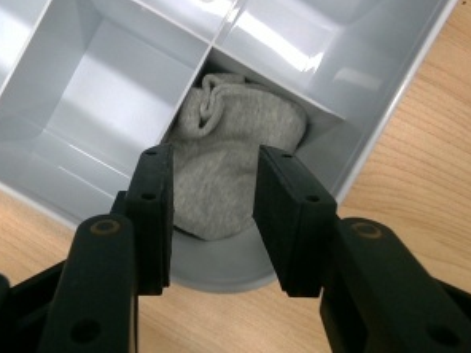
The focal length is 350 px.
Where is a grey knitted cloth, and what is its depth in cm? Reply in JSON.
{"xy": [236, 118], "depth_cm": 14.7}
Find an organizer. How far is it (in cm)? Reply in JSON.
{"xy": [27, 70], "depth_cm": 14.0}
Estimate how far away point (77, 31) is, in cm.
16.2
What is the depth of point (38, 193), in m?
0.118
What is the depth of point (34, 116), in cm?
16.7
